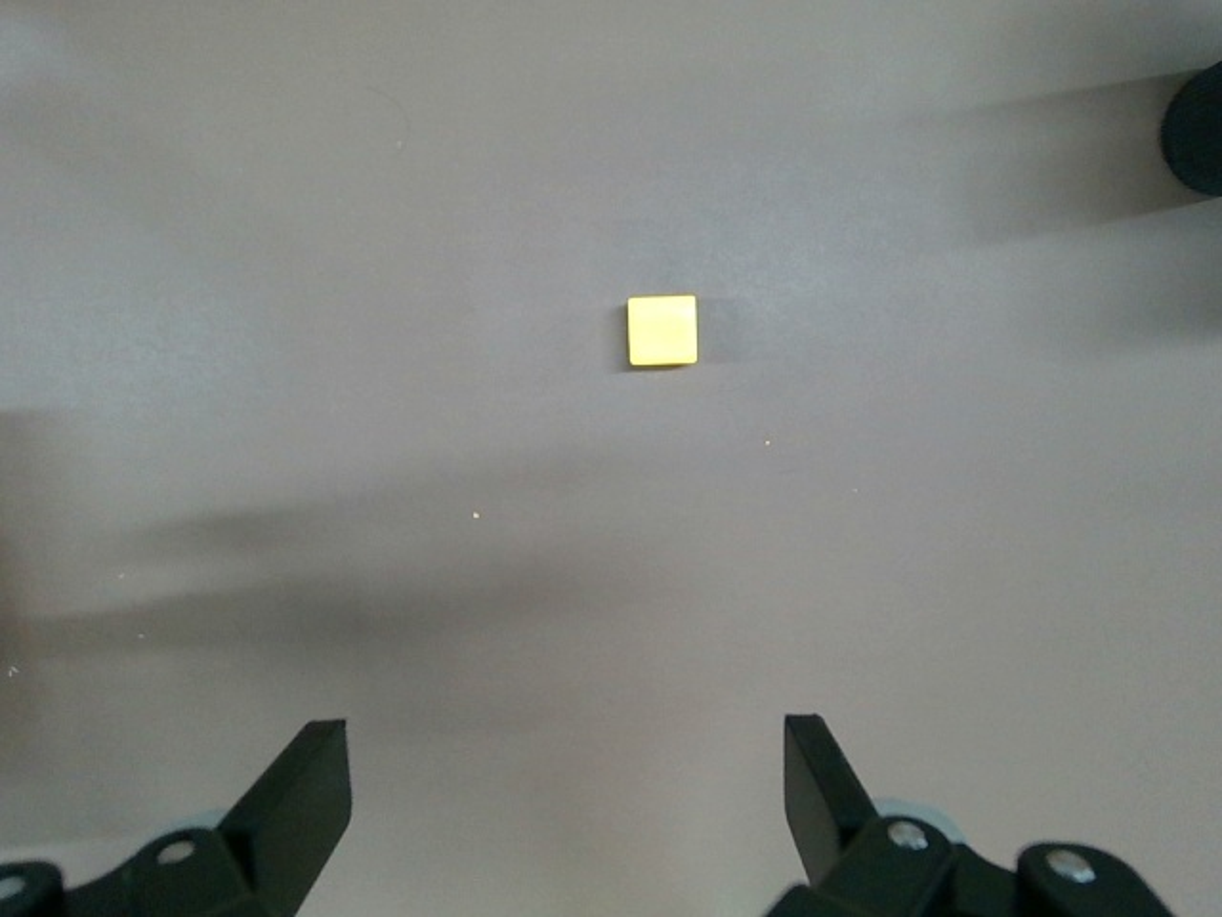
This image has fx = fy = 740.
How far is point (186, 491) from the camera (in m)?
0.62
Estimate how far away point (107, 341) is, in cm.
60.0
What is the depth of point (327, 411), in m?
0.60
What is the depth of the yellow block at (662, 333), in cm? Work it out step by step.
Real size ≈ 4.9 cm
Opposite edges: (662, 297), (662, 363)
Apparent size = 363 - 297 = 66 px
Distance from the camera = focal length · real size / apparent size = 740 · 4.9 / 66 = 54.9 cm
